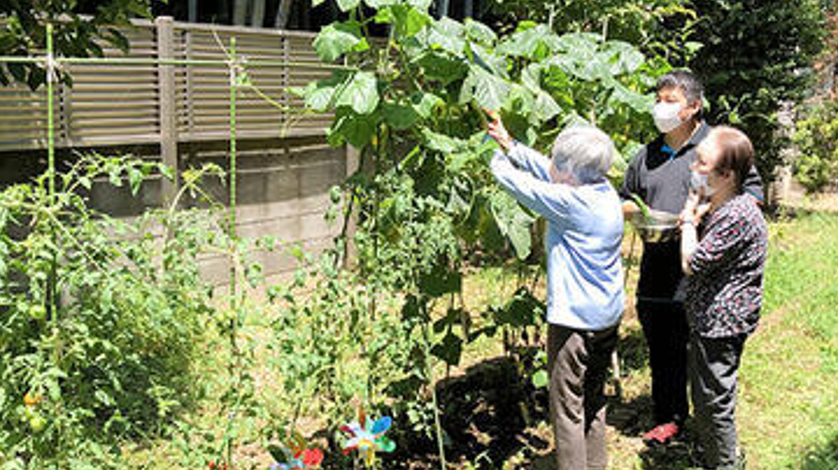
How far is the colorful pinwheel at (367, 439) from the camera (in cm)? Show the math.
Opposite edges: (340, 442), (395, 442)
Actual span: about 20.0 cm
Span in the image = 395 - 340 = 55 px
Focal length: about 970 px
Depth = focal length * actual span / span in the image = 970 * 20.0 / 55 = 352.7 cm
